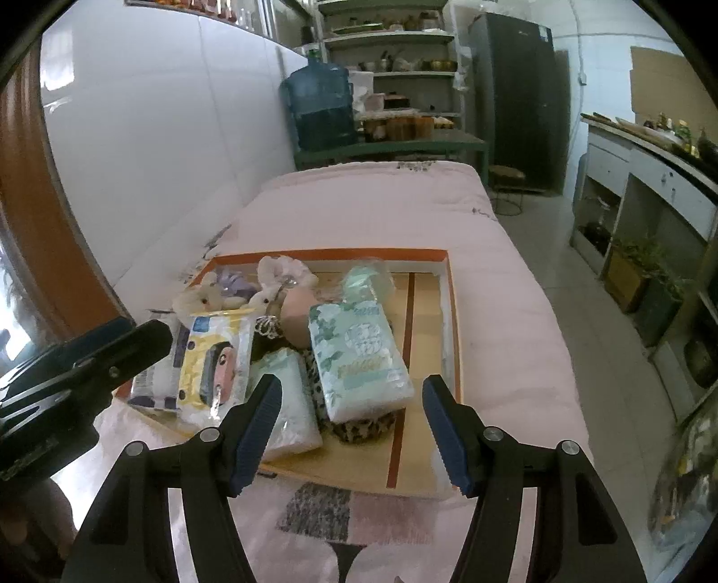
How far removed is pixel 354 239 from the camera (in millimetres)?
383

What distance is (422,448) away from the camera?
166mm

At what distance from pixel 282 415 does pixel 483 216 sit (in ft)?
1.355

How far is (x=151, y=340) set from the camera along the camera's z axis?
0.335 feet

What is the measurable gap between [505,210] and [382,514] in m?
1.906

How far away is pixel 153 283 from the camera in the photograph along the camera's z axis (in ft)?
1.183

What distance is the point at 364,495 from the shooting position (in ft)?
0.484

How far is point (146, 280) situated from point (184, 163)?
9.71 inches

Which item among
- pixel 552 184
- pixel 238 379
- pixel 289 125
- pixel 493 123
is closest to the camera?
pixel 238 379

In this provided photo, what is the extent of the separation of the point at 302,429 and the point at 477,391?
132 millimetres

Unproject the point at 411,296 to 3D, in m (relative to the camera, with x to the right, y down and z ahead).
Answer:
(0.057, -0.010, 0.273)

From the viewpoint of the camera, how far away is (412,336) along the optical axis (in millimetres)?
235

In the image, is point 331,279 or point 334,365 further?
point 331,279

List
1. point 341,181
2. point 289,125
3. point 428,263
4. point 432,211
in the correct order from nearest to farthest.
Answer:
point 428,263 < point 432,211 < point 341,181 < point 289,125

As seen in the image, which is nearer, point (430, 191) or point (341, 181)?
point (430, 191)

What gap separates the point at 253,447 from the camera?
0.079 metres

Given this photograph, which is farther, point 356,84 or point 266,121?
point 356,84

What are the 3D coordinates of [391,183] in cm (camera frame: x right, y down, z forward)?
(7.5, -25.4, 52.9)

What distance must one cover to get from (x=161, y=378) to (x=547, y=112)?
2515 millimetres

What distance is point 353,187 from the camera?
1.774 feet

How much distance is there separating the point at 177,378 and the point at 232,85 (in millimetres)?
753

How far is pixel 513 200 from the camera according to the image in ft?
5.577

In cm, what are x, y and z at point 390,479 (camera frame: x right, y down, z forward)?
(2.3, 11.2, 15.4)
